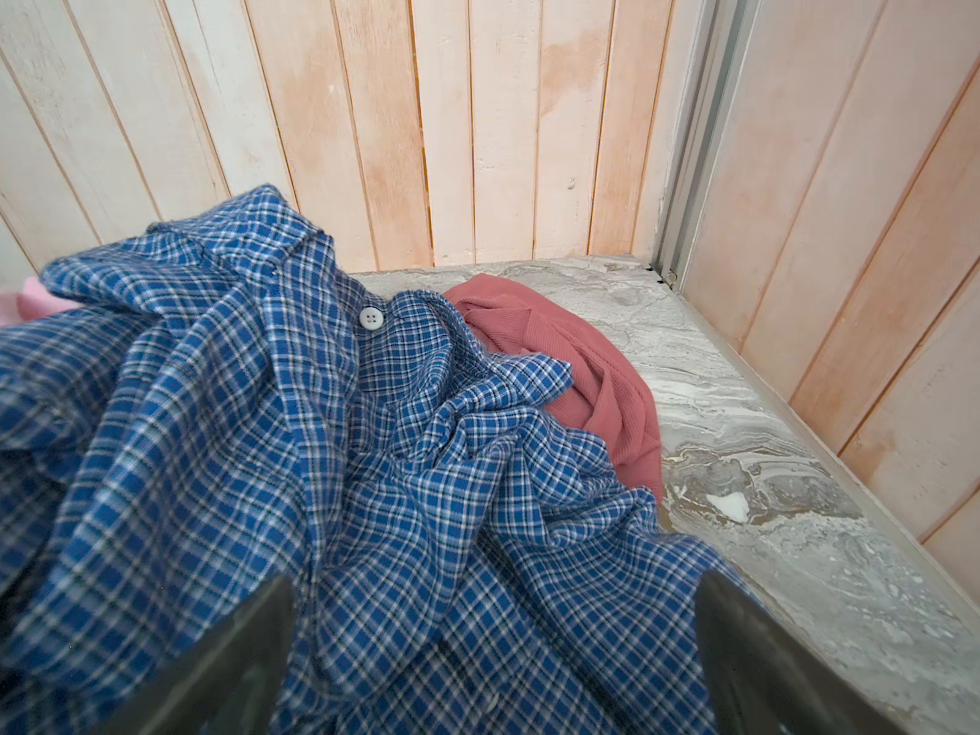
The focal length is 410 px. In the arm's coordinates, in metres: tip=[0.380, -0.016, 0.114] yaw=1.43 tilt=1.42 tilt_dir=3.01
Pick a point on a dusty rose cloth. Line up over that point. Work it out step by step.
Dusty rose cloth: at (518, 323)
Going straight down, the gripper lands at: (497, 700)
Gap right in the picture ≈ 0.018 m
Gap up in the picture ≈ 0.214 m
Picture right, in the arm's axes = (cos(yaw), sin(yaw)) = (cos(1.43), sin(1.43)) = (0.140, 0.990)
Picture up, in the arm's axes = (-sin(yaw), cos(yaw)) = (-0.990, 0.140)
Move = gap right × picture right + gap up × picture up = 0.018 × (0.140, 0.990) + 0.214 × (-0.990, 0.140) = (-0.209, 0.048) m
Goal = tip + move = (0.380, -0.016) + (-0.209, 0.048) = (0.171, 0.032) m
Distance to move = √((-0.209)² + 0.048²) = 0.214 m
Lined up before moving (within 0.02 m)? 0.214 ≥ 0.02, so no
